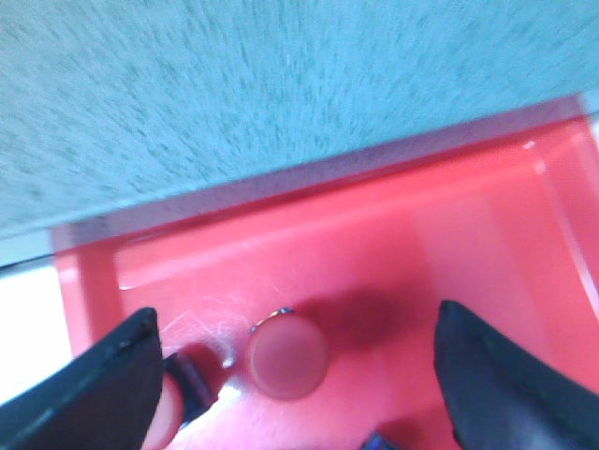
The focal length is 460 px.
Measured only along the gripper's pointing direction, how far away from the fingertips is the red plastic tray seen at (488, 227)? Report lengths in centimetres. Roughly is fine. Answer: 18 cm
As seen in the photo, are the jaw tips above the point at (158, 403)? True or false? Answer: true
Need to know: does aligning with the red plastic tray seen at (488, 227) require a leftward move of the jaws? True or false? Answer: false
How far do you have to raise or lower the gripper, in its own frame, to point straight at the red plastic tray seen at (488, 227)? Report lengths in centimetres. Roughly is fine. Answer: down by 4 cm
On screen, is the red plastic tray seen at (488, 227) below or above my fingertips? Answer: above
